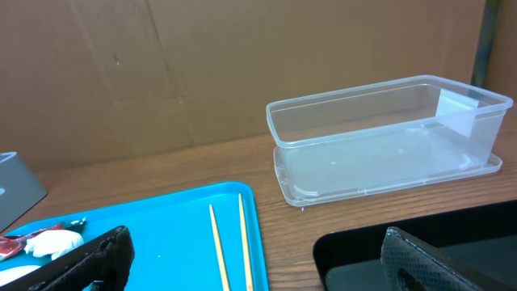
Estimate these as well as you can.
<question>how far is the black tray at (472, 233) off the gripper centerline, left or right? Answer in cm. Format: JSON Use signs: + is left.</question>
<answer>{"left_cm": -22.9}</answer>
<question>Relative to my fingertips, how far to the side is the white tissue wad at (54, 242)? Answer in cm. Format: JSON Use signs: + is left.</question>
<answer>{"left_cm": 27.3}</answer>
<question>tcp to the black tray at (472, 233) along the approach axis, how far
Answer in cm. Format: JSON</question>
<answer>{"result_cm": 14.1}</answer>
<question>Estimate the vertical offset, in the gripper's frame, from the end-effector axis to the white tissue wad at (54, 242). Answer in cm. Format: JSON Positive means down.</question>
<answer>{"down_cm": 19.5}</answer>
